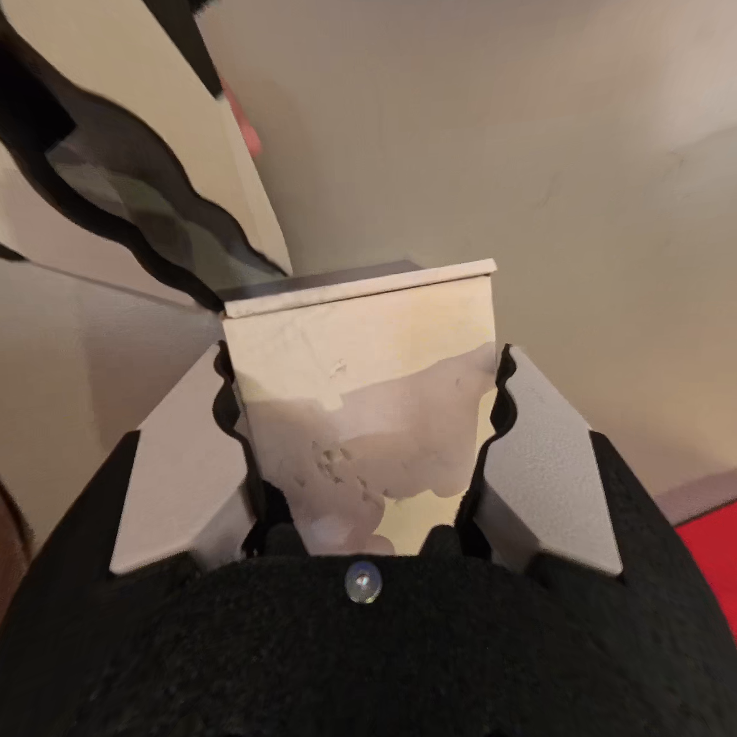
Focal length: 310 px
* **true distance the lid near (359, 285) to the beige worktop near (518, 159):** 13.0cm.
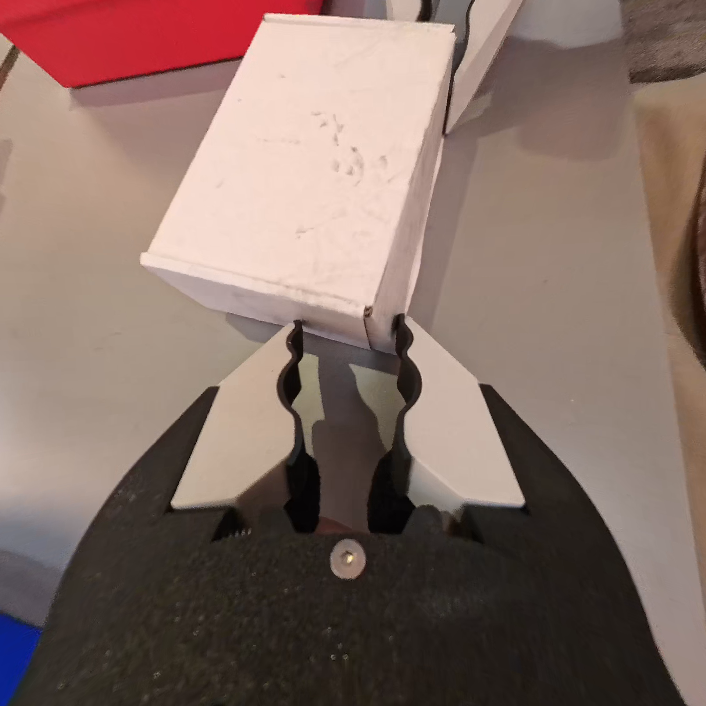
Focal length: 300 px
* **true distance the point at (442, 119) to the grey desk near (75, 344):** 28.0cm.
